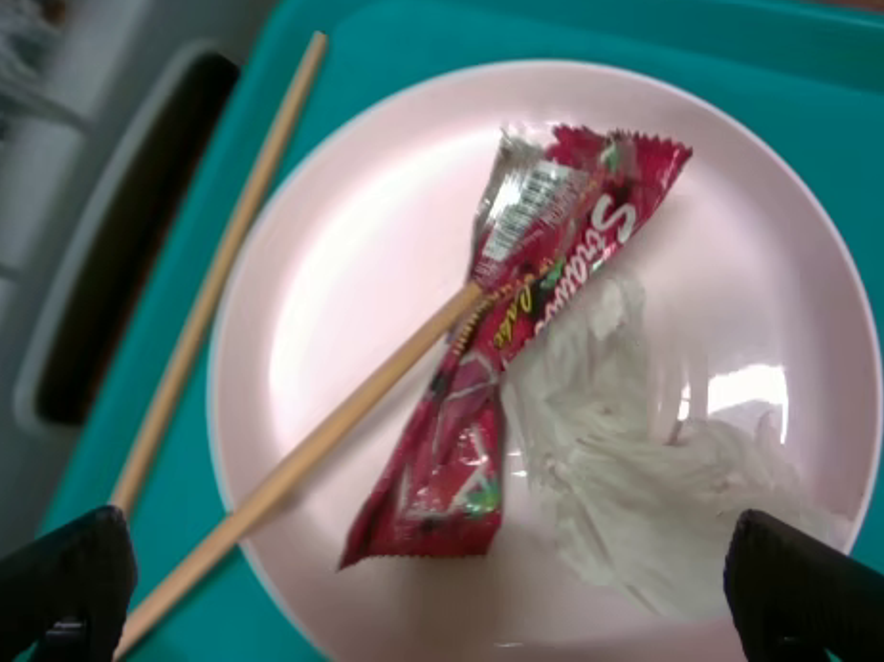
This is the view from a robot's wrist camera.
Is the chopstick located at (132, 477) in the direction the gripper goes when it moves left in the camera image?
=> yes
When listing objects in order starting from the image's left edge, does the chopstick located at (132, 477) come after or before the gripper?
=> before
